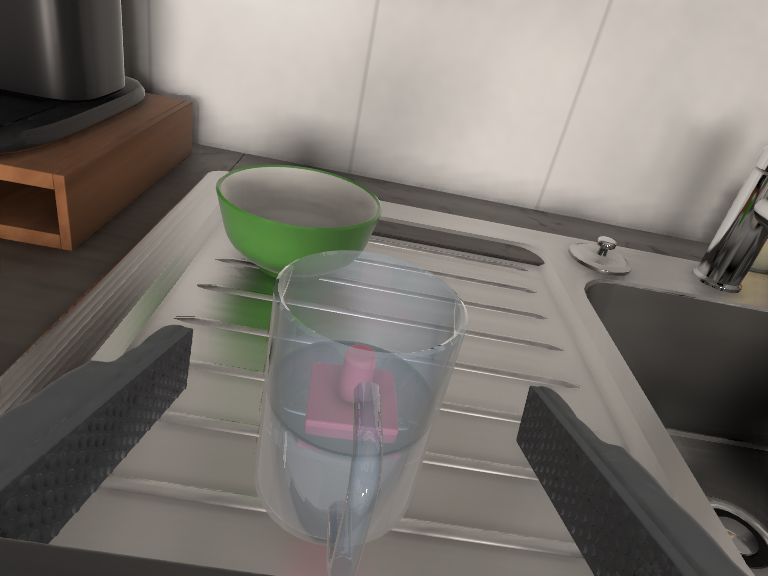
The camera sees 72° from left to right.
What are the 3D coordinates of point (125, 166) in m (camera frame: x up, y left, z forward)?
(0.106, 0.226, 0.466)

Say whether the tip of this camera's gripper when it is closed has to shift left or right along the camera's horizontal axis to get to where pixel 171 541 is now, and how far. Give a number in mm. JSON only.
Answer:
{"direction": "left", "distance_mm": 82}

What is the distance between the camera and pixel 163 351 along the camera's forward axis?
170 millimetres

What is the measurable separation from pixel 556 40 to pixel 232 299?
0.469 meters

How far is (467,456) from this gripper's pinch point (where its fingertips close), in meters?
0.130

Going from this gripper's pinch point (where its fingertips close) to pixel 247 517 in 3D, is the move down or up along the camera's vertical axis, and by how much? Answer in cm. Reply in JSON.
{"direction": "down", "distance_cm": 6.8}

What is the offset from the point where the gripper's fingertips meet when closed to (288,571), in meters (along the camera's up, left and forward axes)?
(-0.084, 0.032, 0.024)

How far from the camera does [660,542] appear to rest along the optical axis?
116mm

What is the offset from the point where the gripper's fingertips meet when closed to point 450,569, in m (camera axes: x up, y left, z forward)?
(-0.091, -0.040, 0.039)

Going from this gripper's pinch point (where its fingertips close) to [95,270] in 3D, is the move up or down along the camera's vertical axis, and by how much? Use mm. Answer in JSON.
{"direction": "up", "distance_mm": 50}

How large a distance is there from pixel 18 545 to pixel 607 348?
42.4 cm

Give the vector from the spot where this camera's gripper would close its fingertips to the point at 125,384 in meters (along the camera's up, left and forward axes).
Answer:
(0.012, 0.060, -0.062)

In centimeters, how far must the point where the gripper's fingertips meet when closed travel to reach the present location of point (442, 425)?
13.5

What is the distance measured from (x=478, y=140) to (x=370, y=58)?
162 millimetres

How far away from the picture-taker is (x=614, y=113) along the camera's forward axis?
640 mm

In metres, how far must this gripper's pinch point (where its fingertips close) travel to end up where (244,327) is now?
0.182

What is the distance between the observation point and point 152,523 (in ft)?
0.771

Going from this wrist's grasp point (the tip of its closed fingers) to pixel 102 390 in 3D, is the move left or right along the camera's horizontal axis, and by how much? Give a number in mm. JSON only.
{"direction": "left", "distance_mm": 63}

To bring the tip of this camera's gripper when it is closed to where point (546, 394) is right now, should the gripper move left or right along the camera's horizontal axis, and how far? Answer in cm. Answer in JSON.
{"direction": "right", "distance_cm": 6.9}

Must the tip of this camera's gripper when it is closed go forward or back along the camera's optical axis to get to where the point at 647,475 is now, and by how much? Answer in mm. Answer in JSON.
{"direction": "back", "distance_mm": 59}
